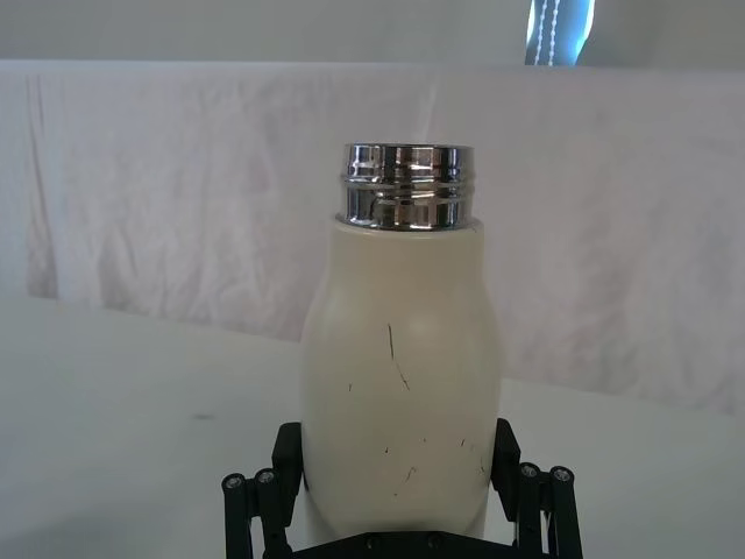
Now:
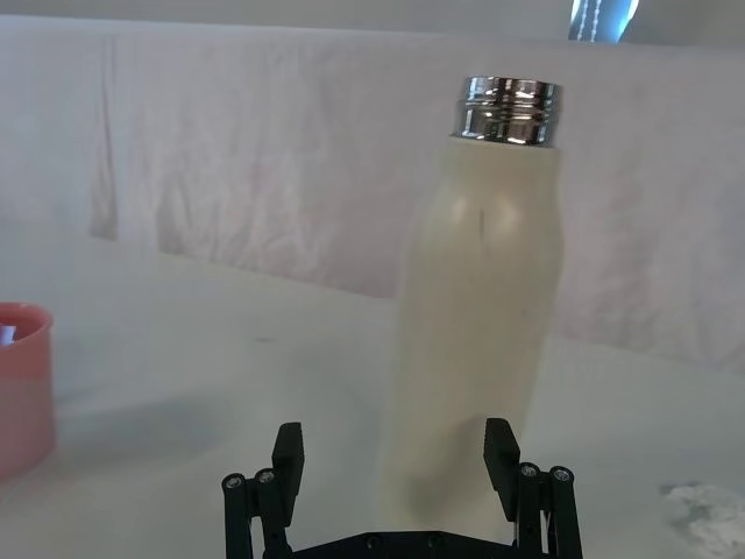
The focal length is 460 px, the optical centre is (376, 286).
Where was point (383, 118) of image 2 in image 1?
[333, 154]
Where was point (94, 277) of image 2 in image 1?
[18, 347]
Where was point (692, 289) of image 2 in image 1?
[673, 321]
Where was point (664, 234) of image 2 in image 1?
[639, 265]
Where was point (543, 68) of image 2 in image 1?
[497, 97]
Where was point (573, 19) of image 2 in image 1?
[528, 41]
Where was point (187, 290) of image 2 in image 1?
[125, 355]
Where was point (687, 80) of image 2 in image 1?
[650, 104]
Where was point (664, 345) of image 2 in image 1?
[648, 381]
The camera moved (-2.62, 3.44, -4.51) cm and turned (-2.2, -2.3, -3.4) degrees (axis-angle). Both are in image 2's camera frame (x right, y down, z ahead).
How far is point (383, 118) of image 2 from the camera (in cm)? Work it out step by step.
Match in image 1: (333, 154)
Lens distortion: small
With the camera's turn undone = (333, 154) rotated by (2.2, 2.3, 3.4) degrees = (360, 133)
Disparity in x = 360 - 383 = -23 px
Pixels from centre = 360 - 376 = -16 px
Depth = (focal length · move right - pixels from centre · move ahead) / disparity = (460 · (-2.62) - (-16) · (-4.51)) / (-23) = (-1205.2 - 72.16) / (-23) = -1277.36 / (-23) = 55.5 cm
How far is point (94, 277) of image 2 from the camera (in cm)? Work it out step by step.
Match in image 1: (18, 347)
Lens distortion: small
With the camera's turn undone = (18, 347) rotated by (2.2, 2.3, 3.4) degrees = (46, 308)
Disparity in x = 46 - 94 = -48 px
Pixels from centre = 46 - 376 = -330 px
Depth = (focal length · move right - pixels from centre · move ahead) / disparity = (460 · (-2.62) - (-330) · (-4.51)) / (-48) = (-1205.2 - 1488.3) / (-48) = -2693.5 / (-48) = 56.1 cm
